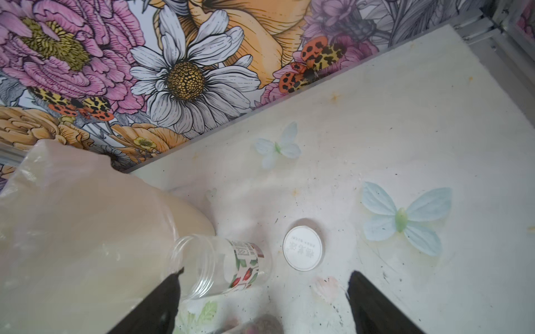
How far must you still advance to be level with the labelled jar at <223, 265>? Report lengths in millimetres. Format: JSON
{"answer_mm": 91}
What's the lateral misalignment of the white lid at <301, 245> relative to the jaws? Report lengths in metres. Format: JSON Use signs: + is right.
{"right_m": 0.061}
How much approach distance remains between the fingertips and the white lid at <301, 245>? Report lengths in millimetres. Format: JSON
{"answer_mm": 160}
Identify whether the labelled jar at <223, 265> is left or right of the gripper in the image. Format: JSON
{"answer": "left"}
